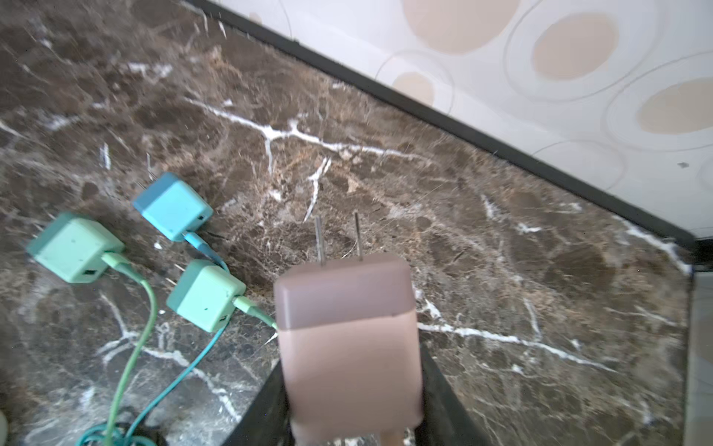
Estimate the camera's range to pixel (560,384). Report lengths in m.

It's 0.246 m away.

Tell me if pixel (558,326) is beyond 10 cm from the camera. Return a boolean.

True

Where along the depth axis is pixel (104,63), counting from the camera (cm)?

About 27.1 cm from the camera.

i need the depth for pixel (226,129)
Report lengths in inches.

I'd say 10.6 in.

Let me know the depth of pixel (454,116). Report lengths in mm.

About 319 mm from the camera.

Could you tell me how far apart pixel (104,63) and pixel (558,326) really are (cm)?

Approximately 54.9 cm.

